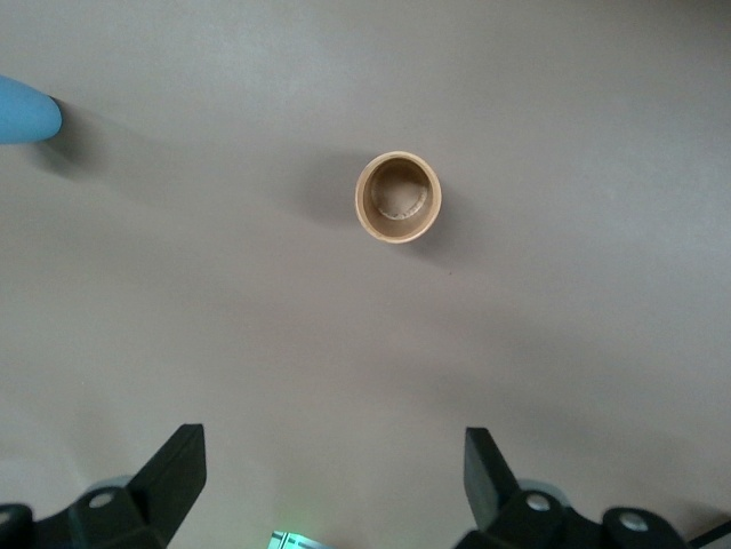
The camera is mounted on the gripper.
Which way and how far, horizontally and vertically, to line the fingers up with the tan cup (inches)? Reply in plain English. Needs 1.9 inches right and 4.7 inches up to point at the tan cup.
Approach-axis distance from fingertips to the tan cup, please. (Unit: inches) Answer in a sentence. I'd say 14.6 inches.
